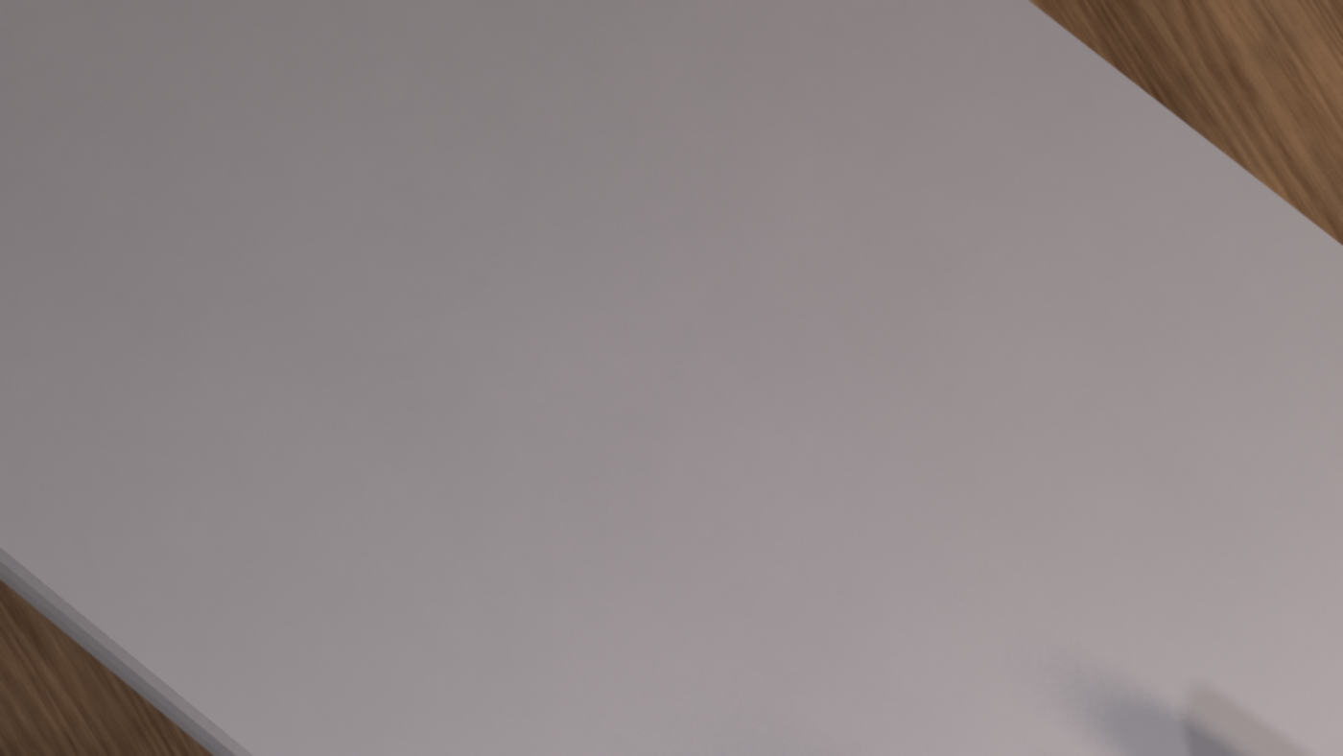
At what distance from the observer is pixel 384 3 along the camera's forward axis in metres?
0.985

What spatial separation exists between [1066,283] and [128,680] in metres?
0.572

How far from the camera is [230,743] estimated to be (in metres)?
1.128

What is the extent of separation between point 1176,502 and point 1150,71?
0.564m

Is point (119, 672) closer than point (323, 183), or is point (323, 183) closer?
point (323, 183)

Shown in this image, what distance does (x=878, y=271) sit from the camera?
975mm

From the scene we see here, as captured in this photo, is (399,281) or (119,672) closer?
(399,281)

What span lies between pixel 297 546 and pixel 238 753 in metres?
0.174

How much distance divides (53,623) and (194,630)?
1.733ft

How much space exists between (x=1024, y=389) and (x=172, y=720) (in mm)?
562

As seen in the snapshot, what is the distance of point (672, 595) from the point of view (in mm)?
963

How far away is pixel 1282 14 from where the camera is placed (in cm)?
151.7

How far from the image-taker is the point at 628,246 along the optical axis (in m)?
0.976

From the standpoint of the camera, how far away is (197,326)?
0.973 m

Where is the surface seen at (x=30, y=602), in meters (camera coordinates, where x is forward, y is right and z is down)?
(1.478, -0.204, 0.071)

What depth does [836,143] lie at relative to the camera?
980mm

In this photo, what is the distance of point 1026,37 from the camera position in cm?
98.4

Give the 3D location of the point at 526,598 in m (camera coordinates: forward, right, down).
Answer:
(0.963, -0.030, 0.046)

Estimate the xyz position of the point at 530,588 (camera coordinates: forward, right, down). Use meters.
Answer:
(0.963, -0.029, 0.044)
